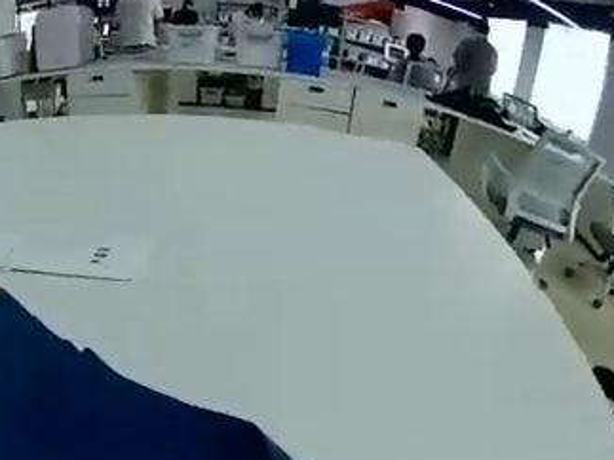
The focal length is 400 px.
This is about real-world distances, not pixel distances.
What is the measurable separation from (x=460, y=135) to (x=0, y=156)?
3480 millimetres

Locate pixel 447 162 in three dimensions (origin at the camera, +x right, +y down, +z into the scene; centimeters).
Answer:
(133.9, -67.8, 362.4)

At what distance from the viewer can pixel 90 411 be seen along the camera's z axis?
18.5 cm

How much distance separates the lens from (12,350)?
0.676 feet

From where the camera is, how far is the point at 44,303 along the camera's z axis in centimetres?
25.9

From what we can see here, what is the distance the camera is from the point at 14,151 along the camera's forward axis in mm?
573

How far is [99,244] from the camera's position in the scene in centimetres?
34.4

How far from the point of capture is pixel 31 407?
0.571 feet

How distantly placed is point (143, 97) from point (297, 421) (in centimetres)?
231.4

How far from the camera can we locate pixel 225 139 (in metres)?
0.694

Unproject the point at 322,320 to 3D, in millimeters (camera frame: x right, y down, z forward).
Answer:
(13, 69, 305)

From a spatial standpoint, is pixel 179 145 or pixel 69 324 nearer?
pixel 69 324

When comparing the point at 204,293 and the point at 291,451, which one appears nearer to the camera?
the point at 291,451

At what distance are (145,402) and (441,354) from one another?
22.4 centimetres

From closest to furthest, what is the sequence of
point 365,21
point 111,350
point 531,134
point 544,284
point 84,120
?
point 111,350
point 84,120
point 544,284
point 531,134
point 365,21

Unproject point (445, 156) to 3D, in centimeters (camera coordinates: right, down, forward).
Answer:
(137.2, -75.8, 375.9)

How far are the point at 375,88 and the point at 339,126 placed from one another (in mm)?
315

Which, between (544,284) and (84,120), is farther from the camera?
(544,284)

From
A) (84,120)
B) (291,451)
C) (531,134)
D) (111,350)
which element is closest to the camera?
(291,451)

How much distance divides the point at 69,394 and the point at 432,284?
1.096 ft

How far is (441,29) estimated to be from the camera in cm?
545.0

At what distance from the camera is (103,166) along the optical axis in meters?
0.521

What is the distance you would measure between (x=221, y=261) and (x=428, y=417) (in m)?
0.217
